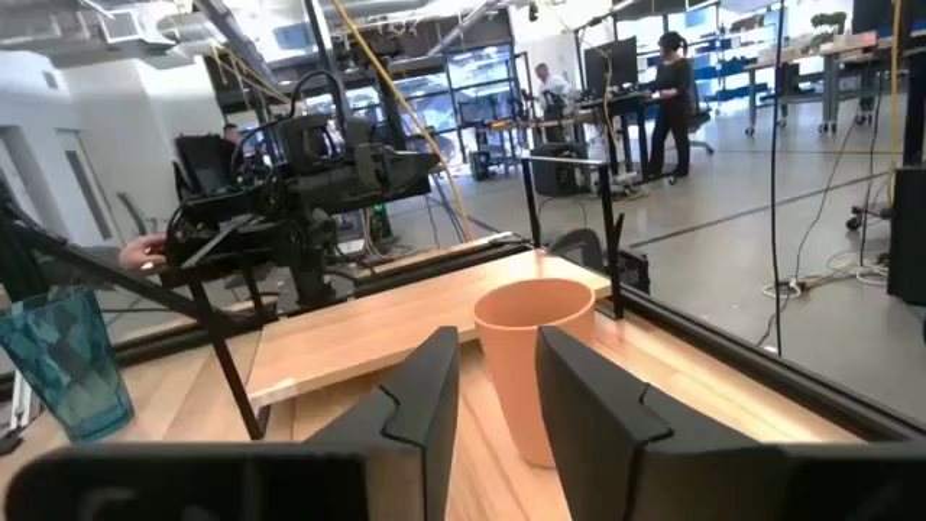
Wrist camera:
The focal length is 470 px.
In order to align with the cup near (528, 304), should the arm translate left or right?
right

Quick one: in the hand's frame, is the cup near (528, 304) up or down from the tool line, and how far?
10.1 centimetres down

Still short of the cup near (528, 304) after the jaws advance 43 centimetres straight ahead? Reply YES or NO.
NO

